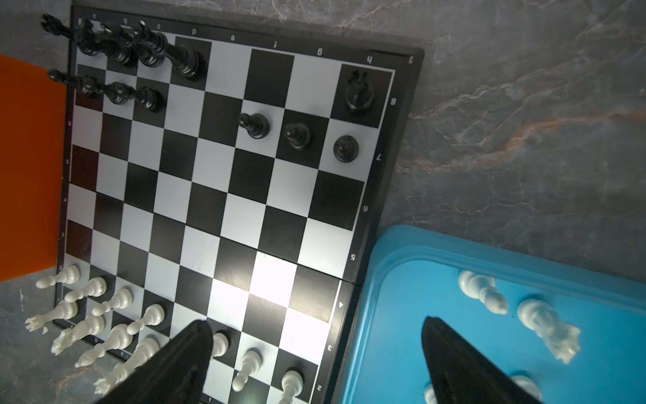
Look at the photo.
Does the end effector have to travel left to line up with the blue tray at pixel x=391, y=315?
No.
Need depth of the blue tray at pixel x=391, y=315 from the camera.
16 cm.
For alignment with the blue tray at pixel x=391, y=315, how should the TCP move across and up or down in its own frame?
Right 6 cm, down 5 cm.
